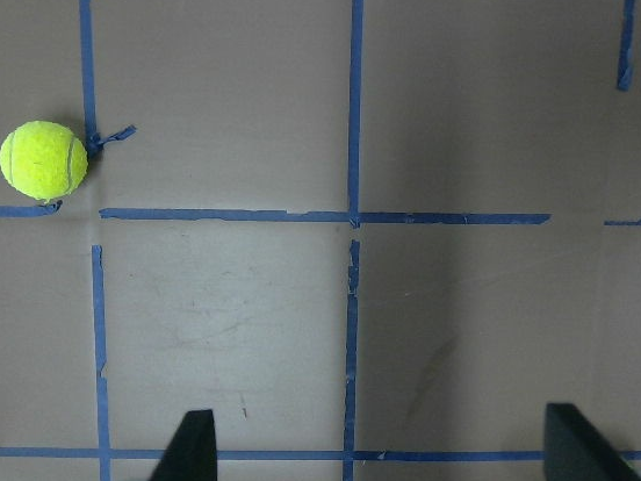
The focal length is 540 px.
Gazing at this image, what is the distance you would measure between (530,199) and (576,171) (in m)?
0.05

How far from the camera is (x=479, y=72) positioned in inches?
18.78

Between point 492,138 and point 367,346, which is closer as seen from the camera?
point 492,138

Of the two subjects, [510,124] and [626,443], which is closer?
[510,124]

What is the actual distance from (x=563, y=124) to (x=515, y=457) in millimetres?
329

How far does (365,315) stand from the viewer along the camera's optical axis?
0.52 metres

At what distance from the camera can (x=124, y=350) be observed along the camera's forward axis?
0.52 meters

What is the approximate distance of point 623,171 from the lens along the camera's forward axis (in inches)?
19.32

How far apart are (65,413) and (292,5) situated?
442mm

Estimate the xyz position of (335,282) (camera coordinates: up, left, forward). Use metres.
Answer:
(-0.040, -0.014, 0.511)

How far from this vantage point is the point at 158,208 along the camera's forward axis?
500mm

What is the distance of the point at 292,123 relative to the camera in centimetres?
48.6

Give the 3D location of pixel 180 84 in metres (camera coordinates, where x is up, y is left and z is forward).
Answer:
(0.140, 0.125, 0.481)

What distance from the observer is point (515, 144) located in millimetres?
488

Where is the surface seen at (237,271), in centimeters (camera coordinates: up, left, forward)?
(-2.9, 7.8, 51.0)

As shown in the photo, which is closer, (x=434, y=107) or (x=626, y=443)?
(x=434, y=107)

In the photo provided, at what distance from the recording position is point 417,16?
0.47m

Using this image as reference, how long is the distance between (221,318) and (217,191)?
0.400ft

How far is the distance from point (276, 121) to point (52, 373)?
0.32 m

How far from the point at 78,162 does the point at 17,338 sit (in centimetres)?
19.1

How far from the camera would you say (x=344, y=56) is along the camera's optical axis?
0.48 meters
